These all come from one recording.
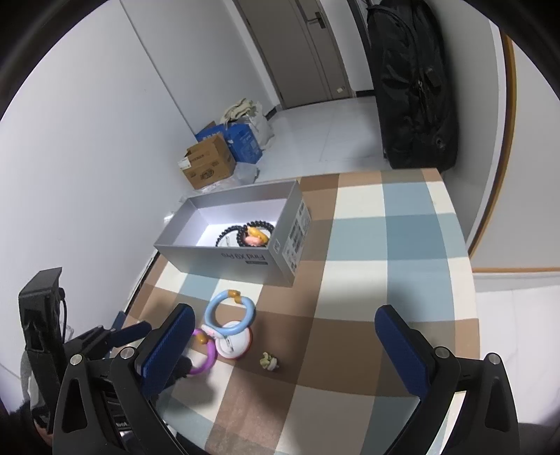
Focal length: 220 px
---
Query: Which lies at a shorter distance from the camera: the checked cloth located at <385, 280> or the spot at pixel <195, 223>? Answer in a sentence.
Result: The checked cloth located at <385, 280> is the nearer one.
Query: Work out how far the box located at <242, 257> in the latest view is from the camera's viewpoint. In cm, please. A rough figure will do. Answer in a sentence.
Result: It's 19 cm away.
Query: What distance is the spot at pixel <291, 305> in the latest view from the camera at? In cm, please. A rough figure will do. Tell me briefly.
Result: 20 cm.
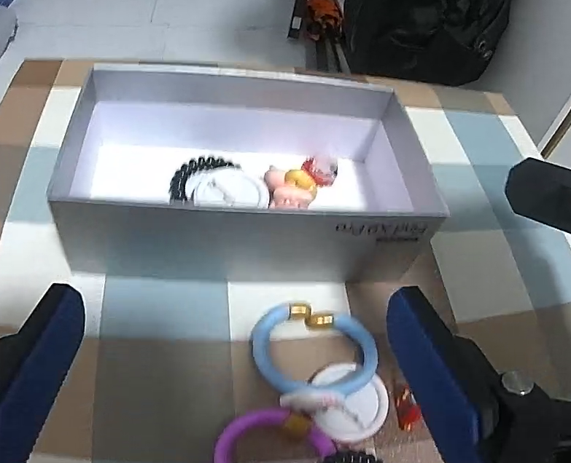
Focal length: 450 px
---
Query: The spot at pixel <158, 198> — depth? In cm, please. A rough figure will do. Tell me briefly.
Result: Roughly 25 cm.
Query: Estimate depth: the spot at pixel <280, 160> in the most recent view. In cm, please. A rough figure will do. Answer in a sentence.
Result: I'd estimate 28 cm.
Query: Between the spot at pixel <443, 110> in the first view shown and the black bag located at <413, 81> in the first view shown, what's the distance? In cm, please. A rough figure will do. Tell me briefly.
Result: Close to 8 cm.
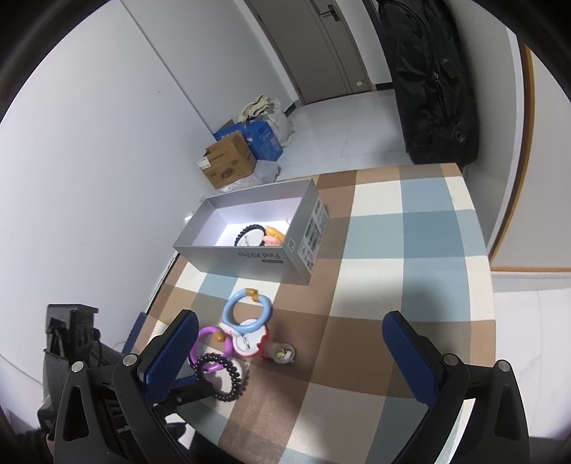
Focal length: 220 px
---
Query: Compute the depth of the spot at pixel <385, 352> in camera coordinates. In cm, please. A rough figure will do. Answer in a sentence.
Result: The depth is 15 cm.
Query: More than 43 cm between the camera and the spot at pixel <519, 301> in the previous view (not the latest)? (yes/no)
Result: no
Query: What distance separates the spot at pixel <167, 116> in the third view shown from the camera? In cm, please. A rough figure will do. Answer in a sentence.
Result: The spot at pixel <167, 116> in the third view shown sits about 93 cm away.
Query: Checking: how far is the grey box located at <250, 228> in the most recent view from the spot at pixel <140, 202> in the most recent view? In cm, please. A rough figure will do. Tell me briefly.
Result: 91 cm or so.
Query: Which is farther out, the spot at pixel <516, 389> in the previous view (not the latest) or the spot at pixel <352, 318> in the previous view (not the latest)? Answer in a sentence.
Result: That would be the spot at pixel <352, 318> in the previous view (not the latest).
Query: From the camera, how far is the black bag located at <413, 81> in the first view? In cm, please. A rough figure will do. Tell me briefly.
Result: Close to 24 cm.
